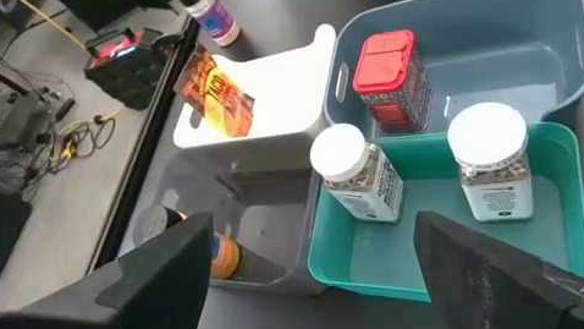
Q: I'm checking: the surface at 65,108 further than 200 in from the camera?
A: No.
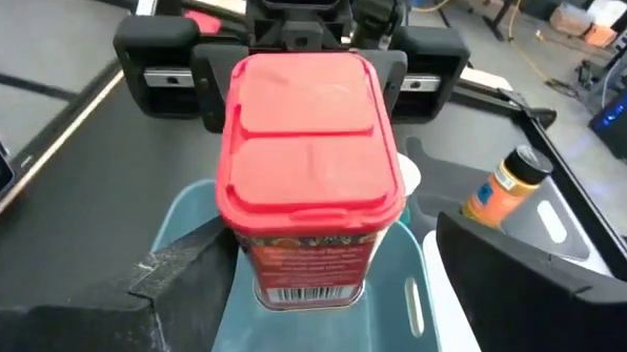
Q: I'm checking: the surface at 23,63 further than 100 in from the camera?
A: No.
